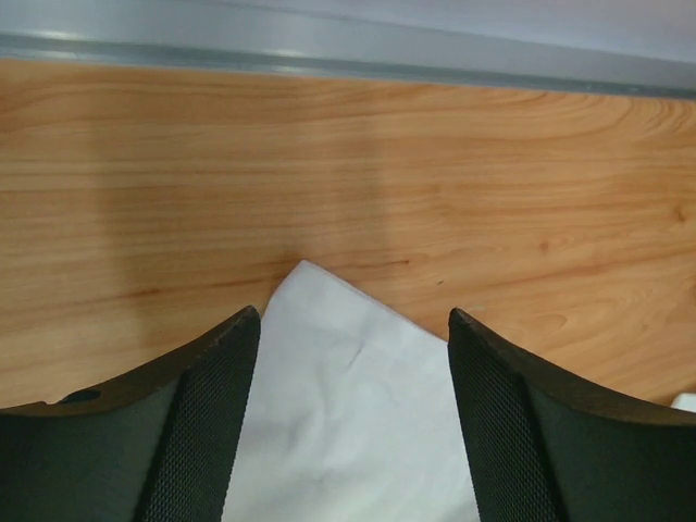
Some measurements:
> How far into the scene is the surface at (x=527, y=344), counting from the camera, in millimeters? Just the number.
271
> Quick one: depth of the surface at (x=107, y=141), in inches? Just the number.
6.7
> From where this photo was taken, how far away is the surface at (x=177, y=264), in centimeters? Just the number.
18.3
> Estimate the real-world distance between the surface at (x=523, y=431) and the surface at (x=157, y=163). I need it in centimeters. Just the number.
16.8
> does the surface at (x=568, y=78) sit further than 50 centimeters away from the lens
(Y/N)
N
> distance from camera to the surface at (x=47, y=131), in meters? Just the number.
0.161
